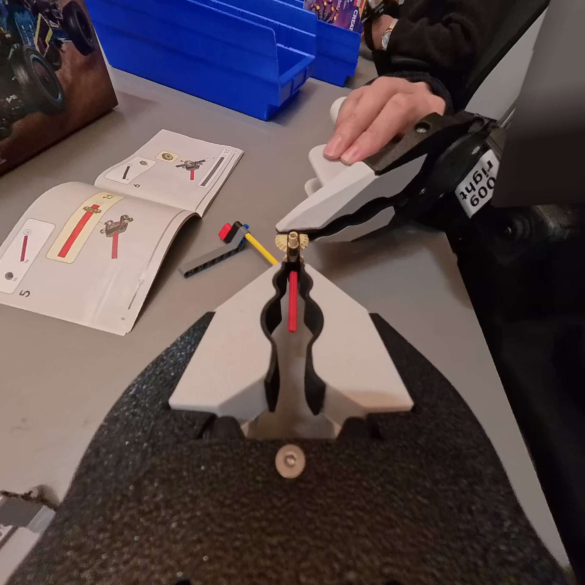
[request] is the surface at (338, 197) nearer to camera compared to the surface at (420, 348)
Write 1 for yes and 0 for no.
[reply] 1
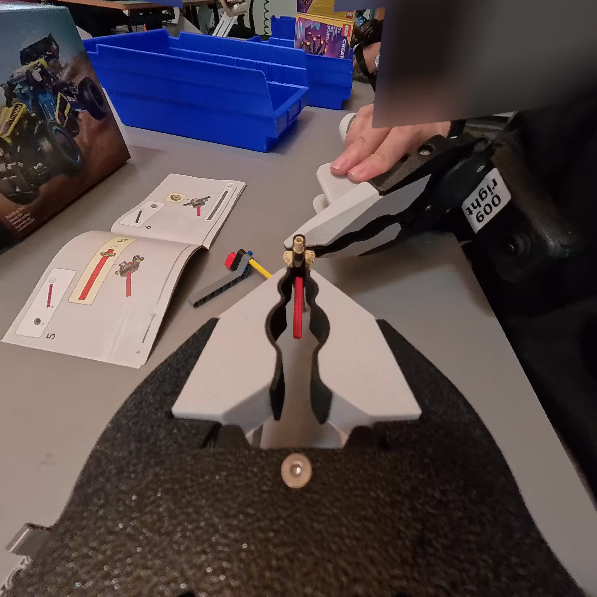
[request] is the surface at (223, 56) nearer to camera compared to the surface at (262, 356)
Write 1 for yes and 0 for no.
[reply] 0
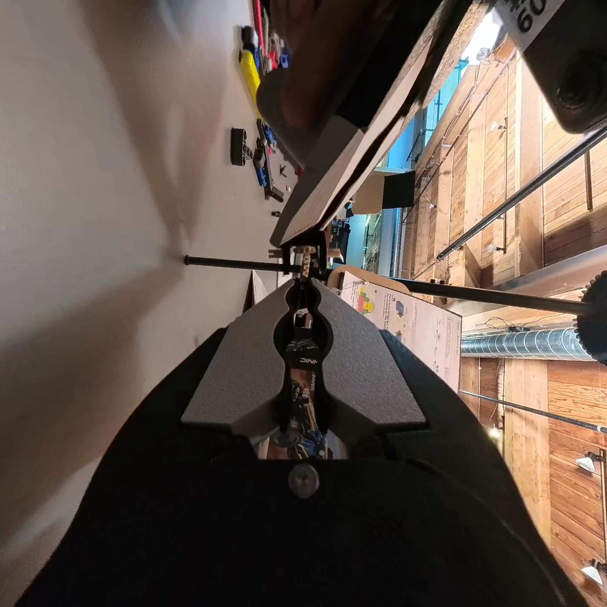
[request] is the surface at (75, 138) nearer to camera compared to the surface at (553, 511)
Write 1 for yes and 0 for no.
[reply] 1
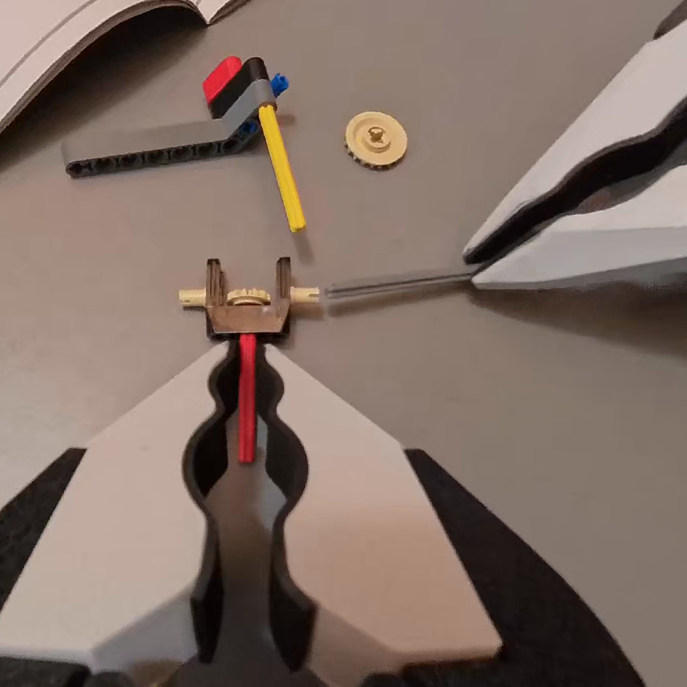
[request] is the surface at (48, 135) nearer to camera compared to the surface at (424, 683)
Write 1 for yes and 0 for no.
[reply] 0
